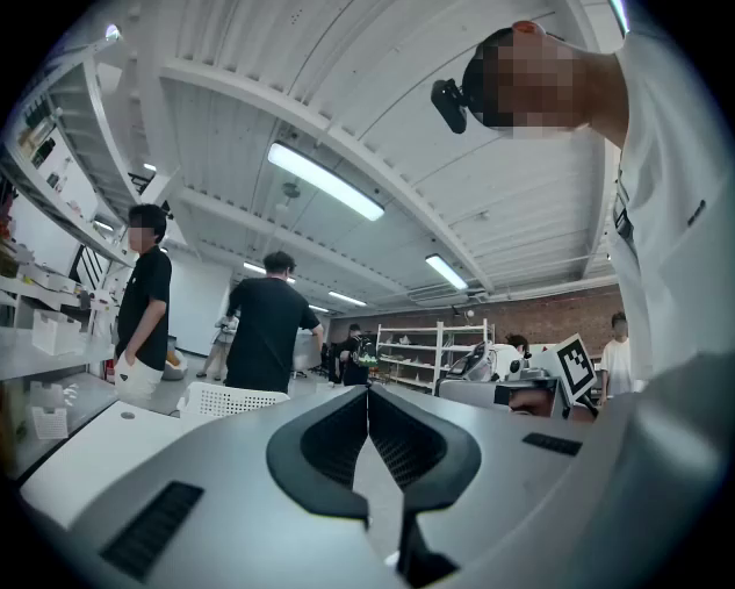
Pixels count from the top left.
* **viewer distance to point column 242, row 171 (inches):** 68.0
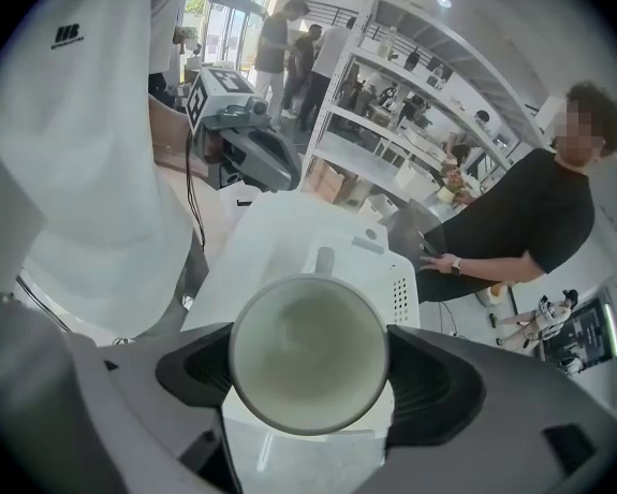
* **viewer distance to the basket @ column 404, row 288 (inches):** 14.0
